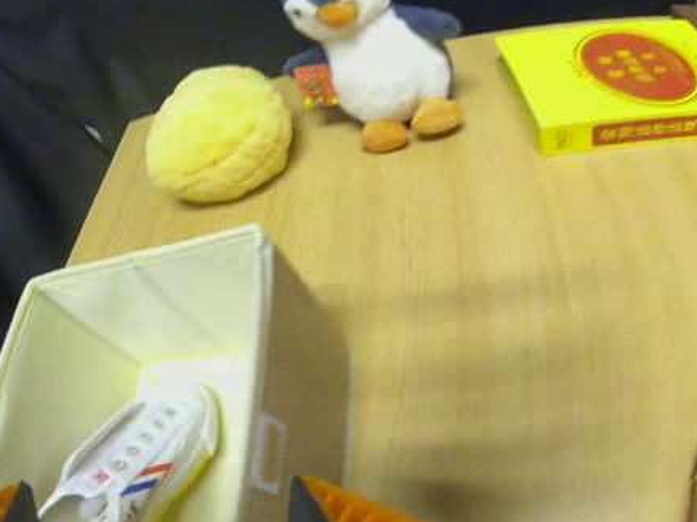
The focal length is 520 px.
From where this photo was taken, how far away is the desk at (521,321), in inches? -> 14.7in.
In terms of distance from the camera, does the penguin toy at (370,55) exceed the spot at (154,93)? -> No.
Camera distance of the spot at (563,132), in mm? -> 429mm.
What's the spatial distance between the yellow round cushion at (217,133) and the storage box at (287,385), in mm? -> 315mm.
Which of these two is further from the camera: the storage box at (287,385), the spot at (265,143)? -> The spot at (265,143).
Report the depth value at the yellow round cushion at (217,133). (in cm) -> 47.1cm.
